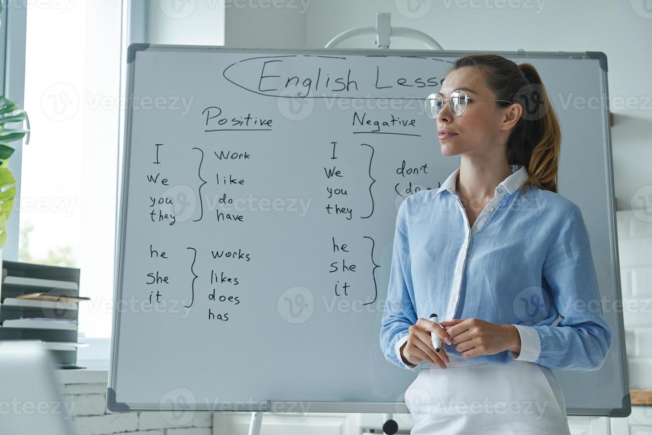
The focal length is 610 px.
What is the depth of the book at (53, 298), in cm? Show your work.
Edges: (20, 295), (89, 300)
Actual span ≈ 21.3 cm
Span in the image = √((89 - 20)² + (300 - 295)²) = 69 px
Distance from the camera = focal length × actual span / span in the image = 610 × 21.3 / 69 = 188.3 cm
